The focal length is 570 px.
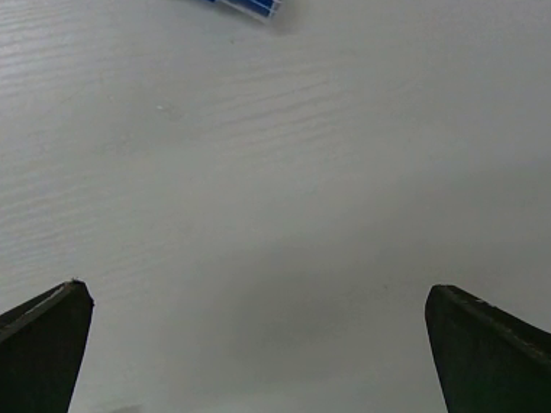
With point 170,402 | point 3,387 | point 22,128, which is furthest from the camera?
point 170,402

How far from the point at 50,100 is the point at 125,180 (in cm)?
4.4

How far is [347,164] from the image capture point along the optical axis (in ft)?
0.843

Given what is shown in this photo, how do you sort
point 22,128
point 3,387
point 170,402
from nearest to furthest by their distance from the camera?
point 3,387 < point 22,128 < point 170,402

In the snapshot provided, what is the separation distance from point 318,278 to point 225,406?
73 mm

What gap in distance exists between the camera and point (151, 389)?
0.834 feet

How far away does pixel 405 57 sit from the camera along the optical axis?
25.5cm

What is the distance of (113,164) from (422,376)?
0.175 metres

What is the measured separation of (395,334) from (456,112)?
0.349 ft

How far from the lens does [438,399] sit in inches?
10.99

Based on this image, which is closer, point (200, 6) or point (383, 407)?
point (200, 6)

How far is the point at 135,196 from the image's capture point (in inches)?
9.55

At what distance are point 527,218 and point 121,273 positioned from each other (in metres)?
0.190

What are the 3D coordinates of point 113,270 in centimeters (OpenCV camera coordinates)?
(-7.0, 2.8, 24.5)

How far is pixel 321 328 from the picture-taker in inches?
10.40

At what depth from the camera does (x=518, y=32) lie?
263 mm

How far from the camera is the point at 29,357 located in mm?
111

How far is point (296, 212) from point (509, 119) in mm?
108

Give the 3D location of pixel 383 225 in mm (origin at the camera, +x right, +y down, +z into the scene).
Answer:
(49, 9, 263)

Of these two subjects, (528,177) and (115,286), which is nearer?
(115,286)

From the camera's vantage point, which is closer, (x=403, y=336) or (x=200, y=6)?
(x=200, y=6)

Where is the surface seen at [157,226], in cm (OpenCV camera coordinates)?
(-5.1, 0.9, 24.6)

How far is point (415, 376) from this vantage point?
275 mm
